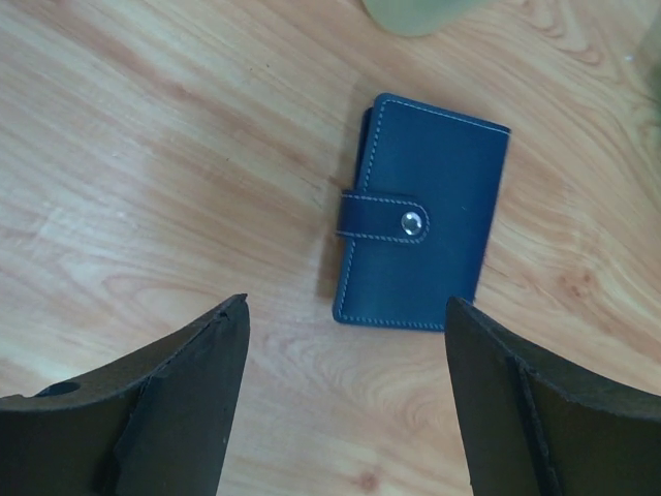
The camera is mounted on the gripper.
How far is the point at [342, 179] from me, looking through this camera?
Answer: approximately 21.1cm
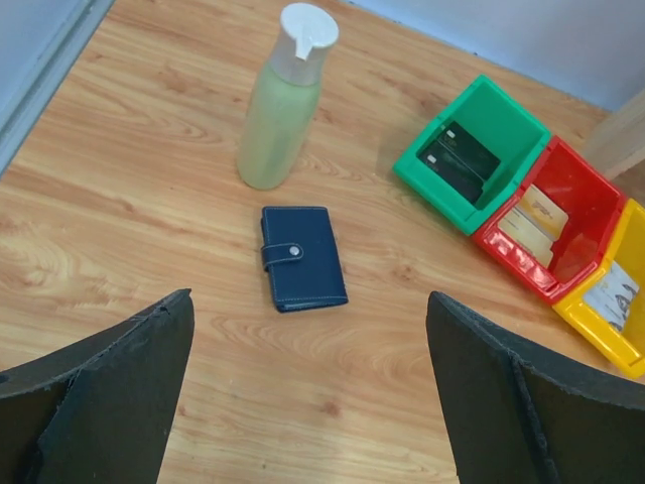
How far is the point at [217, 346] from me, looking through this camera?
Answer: approximately 38.7cm
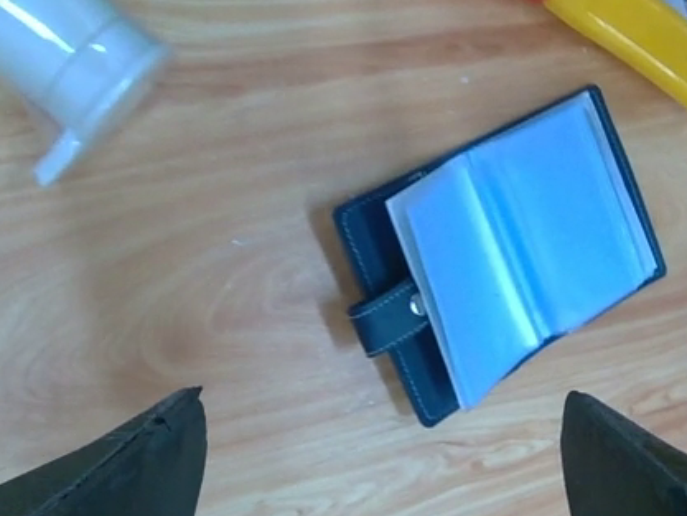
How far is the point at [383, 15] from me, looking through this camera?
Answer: approximately 31.7cm
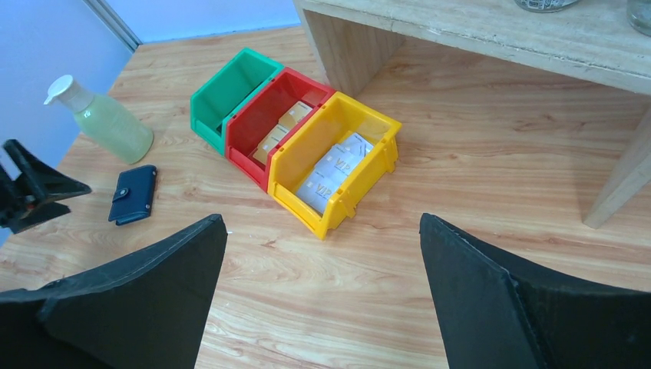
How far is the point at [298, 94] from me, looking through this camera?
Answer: approximately 57.3cm
